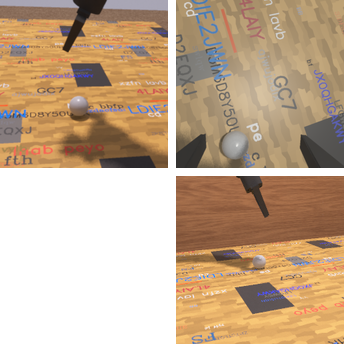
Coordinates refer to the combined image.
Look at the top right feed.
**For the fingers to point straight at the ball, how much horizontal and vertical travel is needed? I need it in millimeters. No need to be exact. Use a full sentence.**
The planar move that aligns the end effector with the ball is 23 mm left and 55 mm down.

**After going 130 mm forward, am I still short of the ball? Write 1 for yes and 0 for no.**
0

